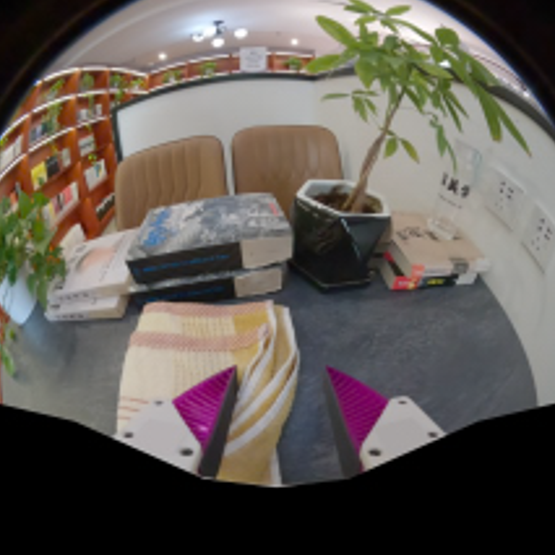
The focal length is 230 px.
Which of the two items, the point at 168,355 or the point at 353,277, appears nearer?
the point at 168,355

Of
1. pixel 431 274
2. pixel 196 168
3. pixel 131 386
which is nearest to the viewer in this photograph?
pixel 131 386

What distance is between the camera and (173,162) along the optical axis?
624 mm

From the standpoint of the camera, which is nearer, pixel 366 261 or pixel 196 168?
pixel 366 261

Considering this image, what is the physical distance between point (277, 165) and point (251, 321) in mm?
701

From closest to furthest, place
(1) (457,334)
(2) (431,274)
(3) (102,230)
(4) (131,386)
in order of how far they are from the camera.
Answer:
1. (4) (131,386)
2. (1) (457,334)
3. (2) (431,274)
4. (3) (102,230)

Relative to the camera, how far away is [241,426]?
15.2cm

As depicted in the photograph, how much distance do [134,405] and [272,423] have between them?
126 mm

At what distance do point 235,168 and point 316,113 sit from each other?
679 millimetres

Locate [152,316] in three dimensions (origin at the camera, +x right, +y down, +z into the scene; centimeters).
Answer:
(-13.8, 4.3, 22.2)

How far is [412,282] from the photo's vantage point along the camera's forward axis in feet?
0.960

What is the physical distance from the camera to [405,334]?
250mm

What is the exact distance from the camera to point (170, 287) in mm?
264

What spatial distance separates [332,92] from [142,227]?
105.3cm

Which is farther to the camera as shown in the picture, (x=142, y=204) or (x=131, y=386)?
(x=142, y=204)

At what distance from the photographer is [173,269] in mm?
254

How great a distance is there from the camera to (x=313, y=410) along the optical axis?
19.3 centimetres

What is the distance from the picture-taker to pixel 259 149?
0.719 meters

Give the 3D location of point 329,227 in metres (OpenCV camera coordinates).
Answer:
(0.058, -0.056, 0.248)

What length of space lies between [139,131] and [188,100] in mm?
323

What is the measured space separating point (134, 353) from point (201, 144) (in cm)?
66.3

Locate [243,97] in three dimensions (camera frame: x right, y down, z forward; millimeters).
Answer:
(-178, -955, 913)

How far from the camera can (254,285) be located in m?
0.293
